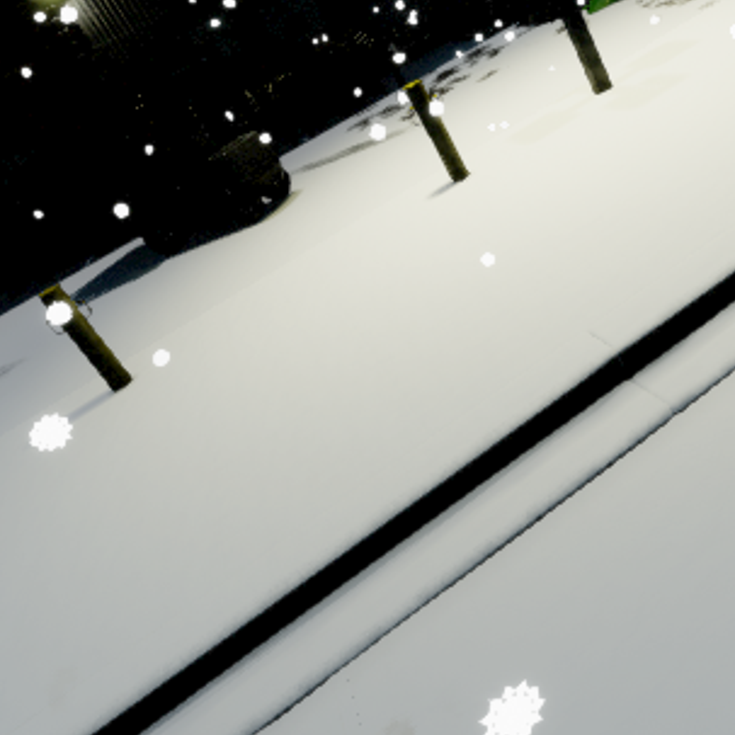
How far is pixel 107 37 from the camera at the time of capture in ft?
68.0

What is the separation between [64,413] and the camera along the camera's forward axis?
865 centimetres

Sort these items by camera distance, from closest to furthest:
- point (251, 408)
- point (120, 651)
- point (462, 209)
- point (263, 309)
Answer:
point (120, 651), point (251, 408), point (462, 209), point (263, 309)

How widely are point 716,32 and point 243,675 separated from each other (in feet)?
26.2

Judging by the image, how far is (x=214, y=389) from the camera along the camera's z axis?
6.99 metres

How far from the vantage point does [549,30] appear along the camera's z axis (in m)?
14.0

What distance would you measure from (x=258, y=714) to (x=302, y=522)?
37.9 inches

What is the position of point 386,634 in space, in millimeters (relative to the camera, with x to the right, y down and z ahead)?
(131, 1215, 3976)

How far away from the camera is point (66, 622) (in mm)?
5170

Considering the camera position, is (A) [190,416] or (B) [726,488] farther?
(A) [190,416]

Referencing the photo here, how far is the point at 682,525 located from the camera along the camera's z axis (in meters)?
3.43

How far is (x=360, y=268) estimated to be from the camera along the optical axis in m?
7.65

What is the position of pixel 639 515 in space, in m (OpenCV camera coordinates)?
(1.28, 0.68, 3.62)

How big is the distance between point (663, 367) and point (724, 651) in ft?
5.58

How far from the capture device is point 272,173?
12224 millimetres

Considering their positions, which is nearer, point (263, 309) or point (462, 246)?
point (462, 246)

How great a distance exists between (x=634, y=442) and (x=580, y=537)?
0.58 metres

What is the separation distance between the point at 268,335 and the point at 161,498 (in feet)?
6.59

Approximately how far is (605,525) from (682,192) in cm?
281

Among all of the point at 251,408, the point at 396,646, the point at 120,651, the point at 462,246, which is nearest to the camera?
the point at 396,646

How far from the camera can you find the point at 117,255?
52.8 ft

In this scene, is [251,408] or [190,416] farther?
[190,416]

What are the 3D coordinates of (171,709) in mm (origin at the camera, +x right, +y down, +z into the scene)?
(-883, 1581, 4307)
